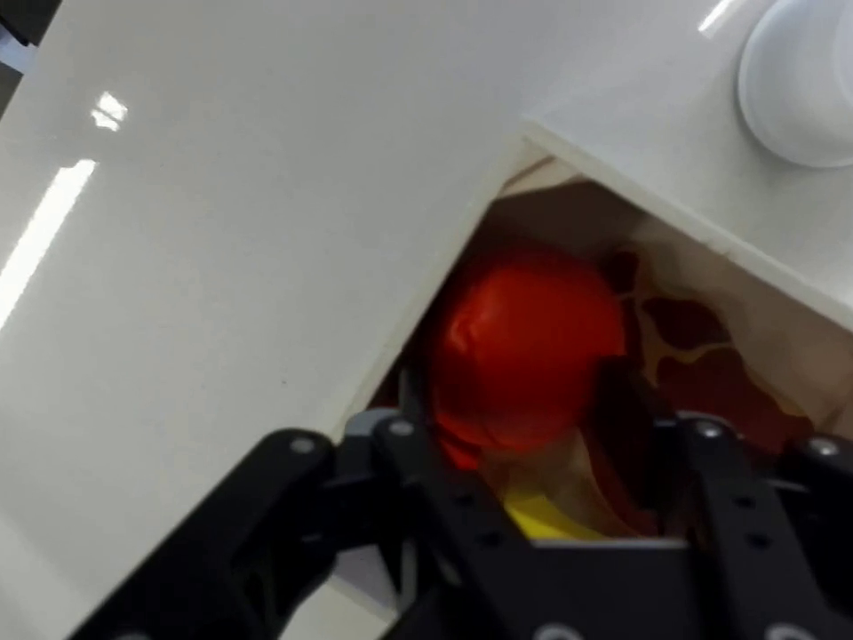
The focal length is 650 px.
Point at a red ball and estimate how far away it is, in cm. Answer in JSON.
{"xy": [527, 330], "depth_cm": 16.4}
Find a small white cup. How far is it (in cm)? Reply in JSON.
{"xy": [847, 68], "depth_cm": 13.8}
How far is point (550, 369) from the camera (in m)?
0.166
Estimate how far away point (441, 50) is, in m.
0.198
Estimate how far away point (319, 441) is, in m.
0.119
